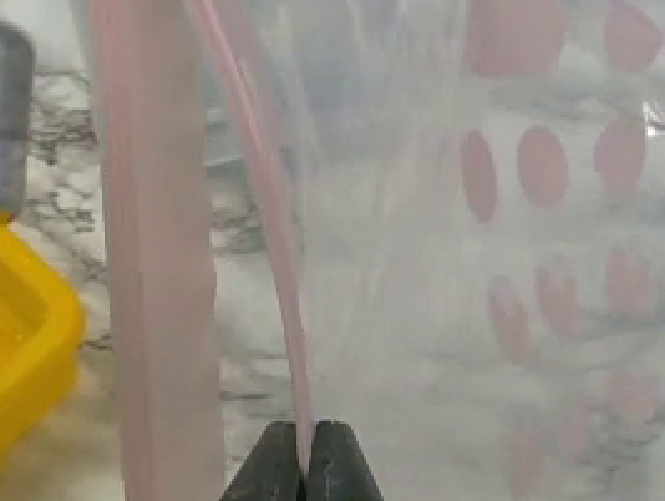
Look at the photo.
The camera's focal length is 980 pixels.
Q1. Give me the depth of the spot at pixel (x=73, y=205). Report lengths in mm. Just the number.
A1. 448

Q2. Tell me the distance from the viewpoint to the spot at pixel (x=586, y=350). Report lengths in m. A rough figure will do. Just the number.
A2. 0.41

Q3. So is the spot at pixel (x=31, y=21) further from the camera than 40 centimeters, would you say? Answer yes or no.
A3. Yes.

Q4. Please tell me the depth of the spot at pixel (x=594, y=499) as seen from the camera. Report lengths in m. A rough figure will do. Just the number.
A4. 0.38

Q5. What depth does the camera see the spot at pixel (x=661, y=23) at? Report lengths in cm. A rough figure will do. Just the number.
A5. 49

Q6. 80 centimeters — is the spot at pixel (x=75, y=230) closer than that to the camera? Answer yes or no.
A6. Yes.

